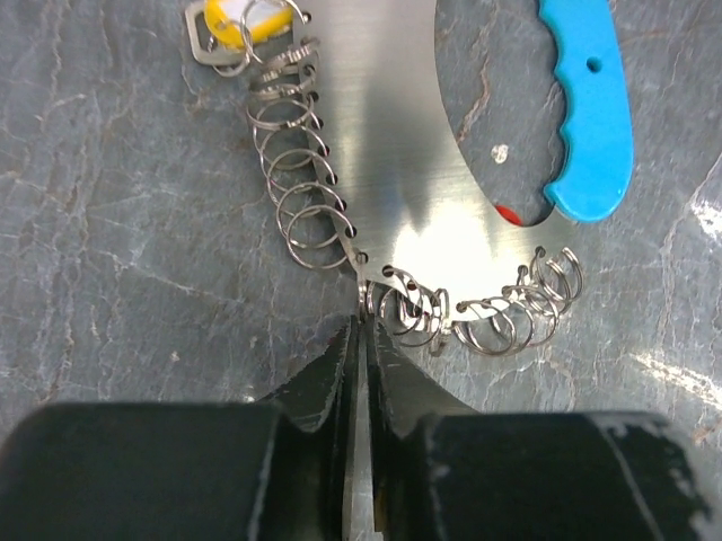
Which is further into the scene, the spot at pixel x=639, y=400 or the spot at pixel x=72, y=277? Farther: the spot at pixel x=639, y=400
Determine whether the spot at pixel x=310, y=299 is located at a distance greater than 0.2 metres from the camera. no
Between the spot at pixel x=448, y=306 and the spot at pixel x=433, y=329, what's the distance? Best guess: 0.010 metres.
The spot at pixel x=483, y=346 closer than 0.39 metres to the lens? yes
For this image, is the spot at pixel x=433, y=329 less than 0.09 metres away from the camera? no
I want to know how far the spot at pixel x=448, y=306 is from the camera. Around 0.155 metres.
